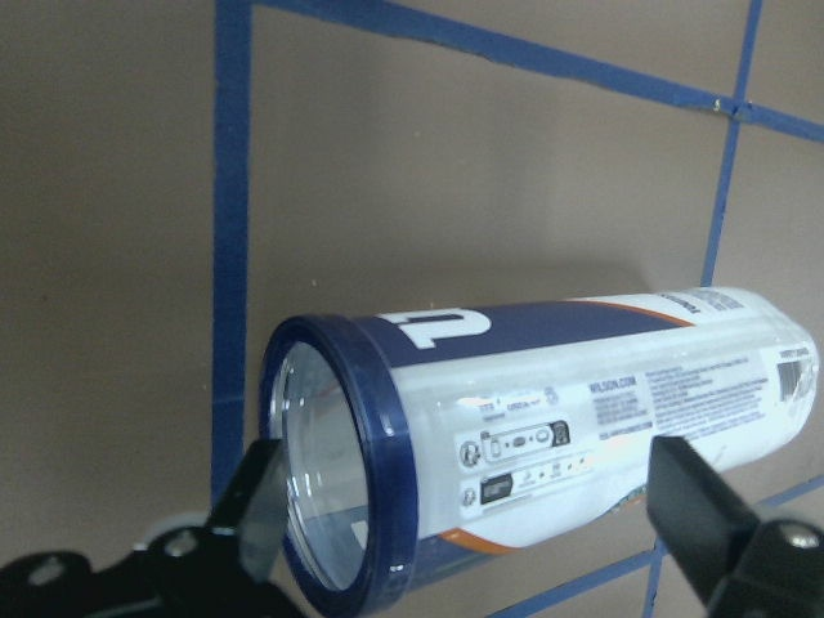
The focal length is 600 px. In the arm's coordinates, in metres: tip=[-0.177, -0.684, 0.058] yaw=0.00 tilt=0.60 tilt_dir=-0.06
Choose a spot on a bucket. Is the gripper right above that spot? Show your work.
Bucket: at (554, 425)
Spot straight below the gripper: (465, 453)
Offset right in the image ≈ 0.016 m
Offset up in the image ≈ 0.010 m
Image right, in the arm's axes = (cos(yaw), sin(yaw)) = (cos(0.00), sin(0.00)) = (1.000, 0.000)
Image up, in the arm's axes = (-sin(yaw), cos(yaw)) = (0.000, 1.000)
Move = offset right × image right + offset up × image up = 0.016 × (1.000, 0.000) + 0.010 × (0.000, 1.000) = (0.016, 0.010) m
Target = tip + move = (-0.177, -0.684) + (0.016, 0.010) = (-0.161, -0.674) m
Length of the move = √(0.016² + 0.010²) = 0.019 m
Lined up (within 0.02 m)? 0.019 < 0.02, so yes
